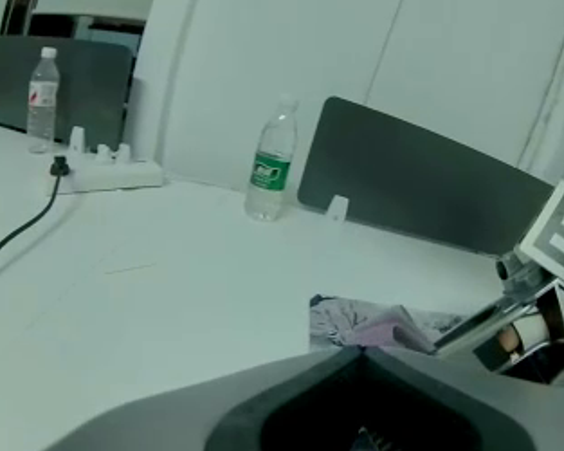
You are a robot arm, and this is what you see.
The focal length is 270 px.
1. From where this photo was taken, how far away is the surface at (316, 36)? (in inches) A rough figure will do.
22 inches
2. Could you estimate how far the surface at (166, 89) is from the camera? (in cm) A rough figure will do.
62 centimetres
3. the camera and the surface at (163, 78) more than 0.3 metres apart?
Yes
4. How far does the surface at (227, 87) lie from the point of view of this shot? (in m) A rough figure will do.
0.63 metres
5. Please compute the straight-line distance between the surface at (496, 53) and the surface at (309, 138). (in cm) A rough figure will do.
56 centimetres
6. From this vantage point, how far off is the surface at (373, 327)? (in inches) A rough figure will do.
8 inches
